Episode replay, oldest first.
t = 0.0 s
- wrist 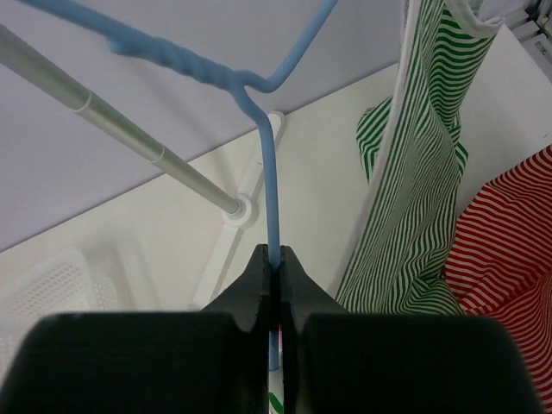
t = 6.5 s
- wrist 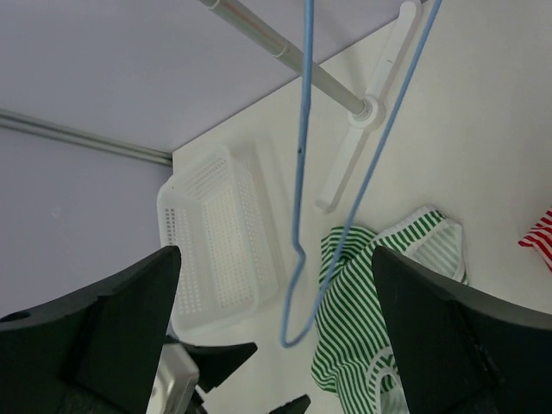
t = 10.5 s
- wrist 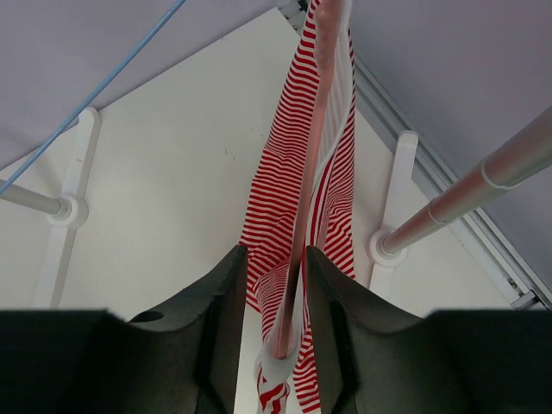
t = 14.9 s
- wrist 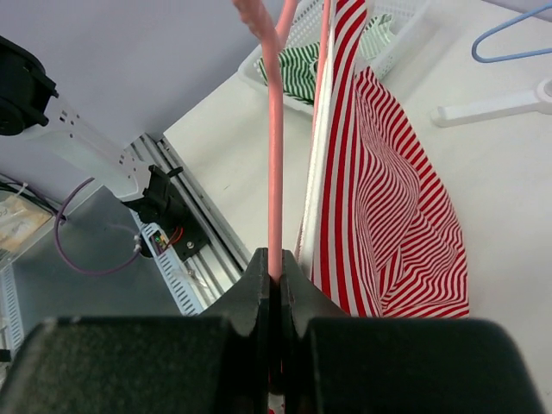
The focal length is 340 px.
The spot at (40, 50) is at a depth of 0.64 m.
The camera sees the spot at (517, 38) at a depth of 0.63 m.
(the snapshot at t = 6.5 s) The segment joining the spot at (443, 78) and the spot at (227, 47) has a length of 0.36 m.
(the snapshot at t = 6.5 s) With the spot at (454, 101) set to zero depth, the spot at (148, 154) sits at 0.45 m.
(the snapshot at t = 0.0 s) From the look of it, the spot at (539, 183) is 0.38 m from the camera.
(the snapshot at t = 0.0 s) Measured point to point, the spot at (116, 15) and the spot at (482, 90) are 0.51 m apart.
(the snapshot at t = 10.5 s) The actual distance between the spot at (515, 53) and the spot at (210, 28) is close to 0.47 m.
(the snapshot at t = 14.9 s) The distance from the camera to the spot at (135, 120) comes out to 0.85 m.
